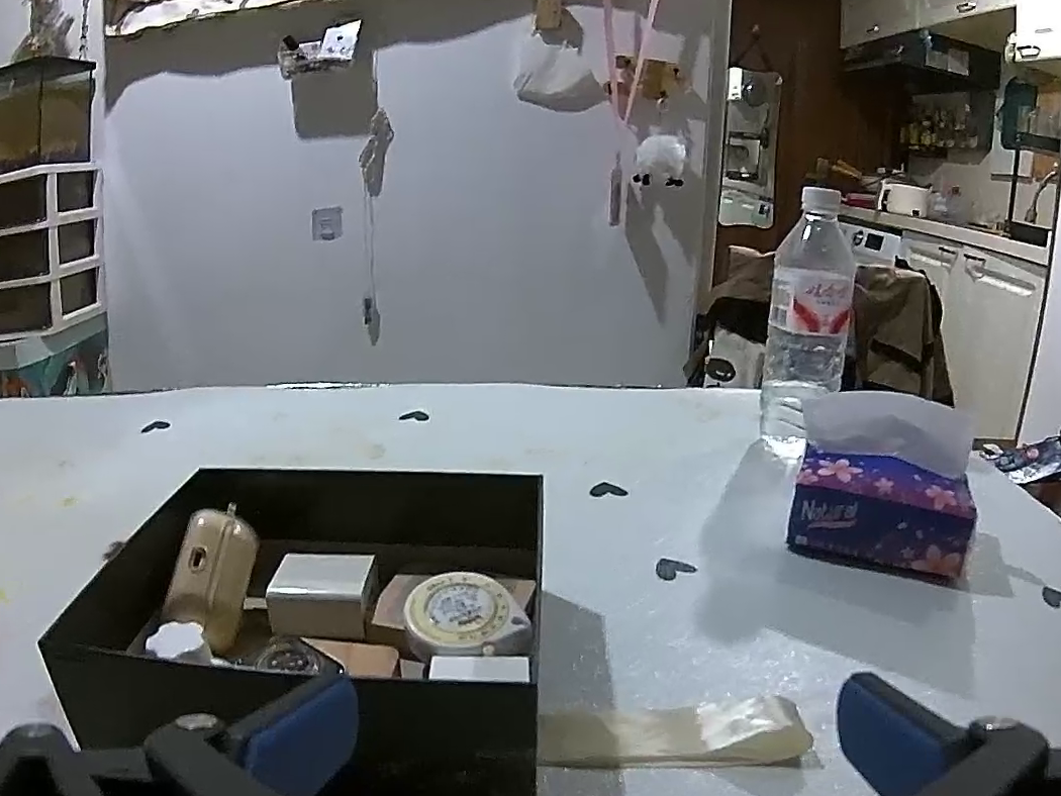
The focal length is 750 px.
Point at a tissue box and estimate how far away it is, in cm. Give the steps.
Pixel: (881, 510)
Endpoints: (875, 564), (893, 457)
Size in pixels = √((893 − 875)² + (564 − 457)²) = 109 px
Physical size ≈ 6.8 cm
Depth = focal length × physical size ÷ size in pixels = 750 × 6.8 ÷ 109 = 46.8 cm
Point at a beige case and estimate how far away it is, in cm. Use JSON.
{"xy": [208, 588], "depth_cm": 31.5}
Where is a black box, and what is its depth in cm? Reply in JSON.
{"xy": [438, 748], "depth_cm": 24.4}
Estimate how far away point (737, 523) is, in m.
0.503
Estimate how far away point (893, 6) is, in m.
2.411
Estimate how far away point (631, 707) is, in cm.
32.8
